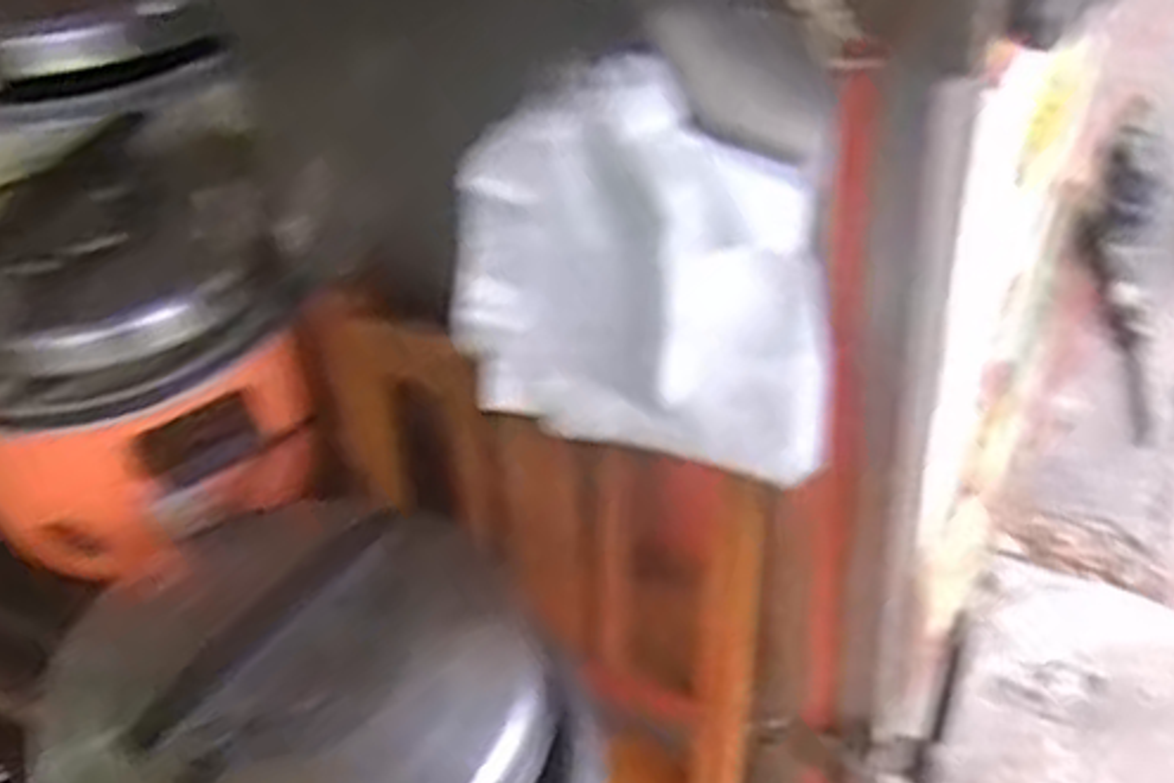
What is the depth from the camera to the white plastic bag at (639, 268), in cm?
81.8
